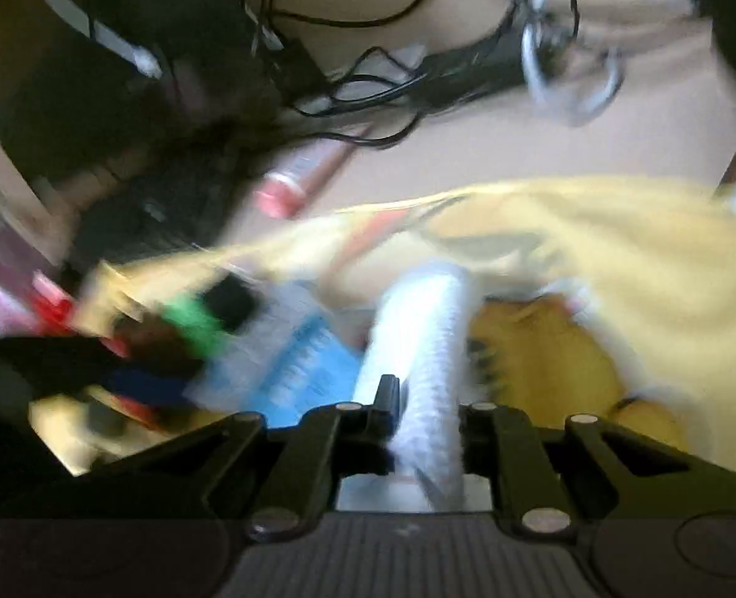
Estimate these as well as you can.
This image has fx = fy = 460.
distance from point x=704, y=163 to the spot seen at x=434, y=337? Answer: Approximately 20.8 cm
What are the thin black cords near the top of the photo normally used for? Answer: They normally carry electrical power or signals to devices.
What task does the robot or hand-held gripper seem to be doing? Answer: It seems to be picking up or moving an item from among assorted objects on a yellow cloth.
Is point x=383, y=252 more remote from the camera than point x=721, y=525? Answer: Yep
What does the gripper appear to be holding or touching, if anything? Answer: A white, textured, elongated object
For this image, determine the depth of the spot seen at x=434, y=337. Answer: Approximately 13.5 cm
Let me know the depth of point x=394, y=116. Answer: Approximately 38.6 cm
